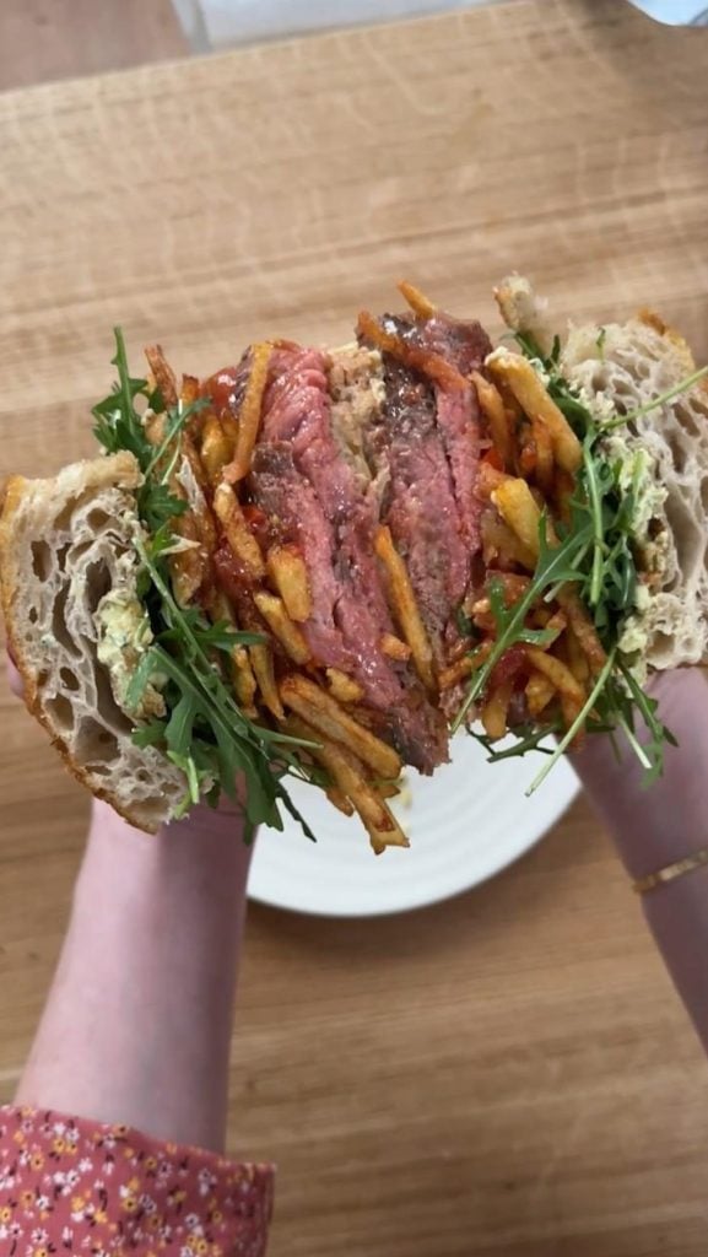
Checking: how far is the white plate from my camera right now? In cm, please. 97.4 centimeters.
